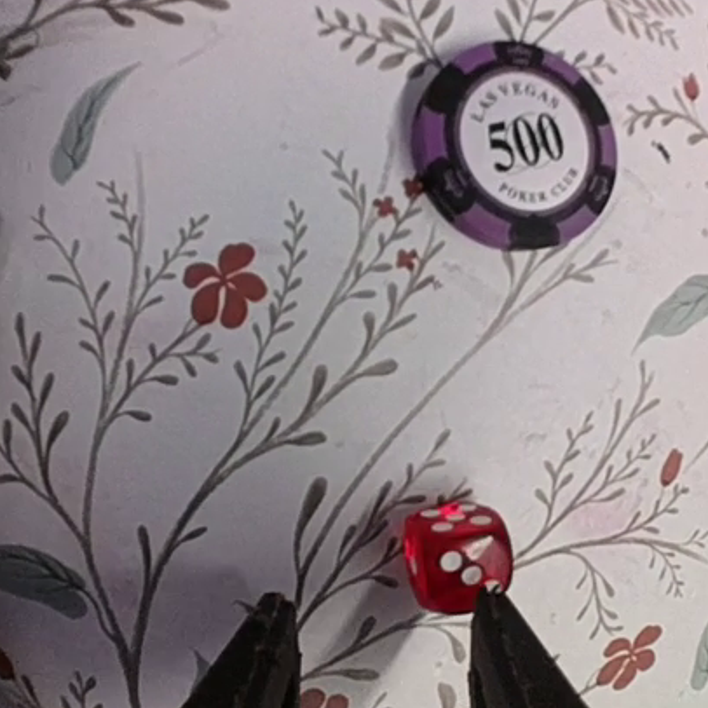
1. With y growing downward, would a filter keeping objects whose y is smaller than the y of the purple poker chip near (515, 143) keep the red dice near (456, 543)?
no
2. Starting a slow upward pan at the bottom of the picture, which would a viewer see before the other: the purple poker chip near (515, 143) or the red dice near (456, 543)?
the red dice
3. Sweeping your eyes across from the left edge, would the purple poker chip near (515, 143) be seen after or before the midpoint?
after
